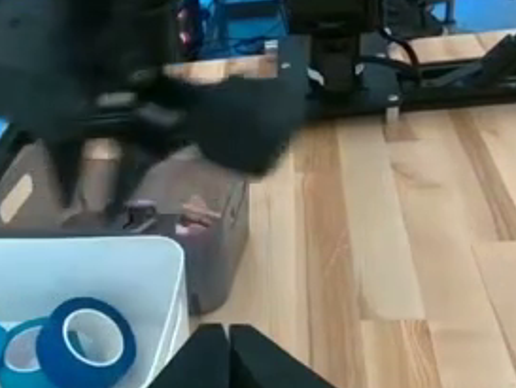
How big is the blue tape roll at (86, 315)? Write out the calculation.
Actual size ≈ 6.2 cm
Opposite edges: (52, 379), (119, 313)
Apparent size = √((119 − 52)² + (379 − 313)²) = 94 px
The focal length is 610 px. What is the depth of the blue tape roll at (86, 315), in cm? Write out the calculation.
Depth = focal length × actual size ÷ apparent size = 610 × 6.2 ÷ 94 = 40.2 cm
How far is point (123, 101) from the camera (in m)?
0.25
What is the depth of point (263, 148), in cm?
25.5
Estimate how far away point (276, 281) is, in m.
0.47
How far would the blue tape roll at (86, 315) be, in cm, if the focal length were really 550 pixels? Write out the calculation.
Depth = focal length × actual size ÷ apparent size = 550 × 6.2 ÷ 94 = 36.3 cm
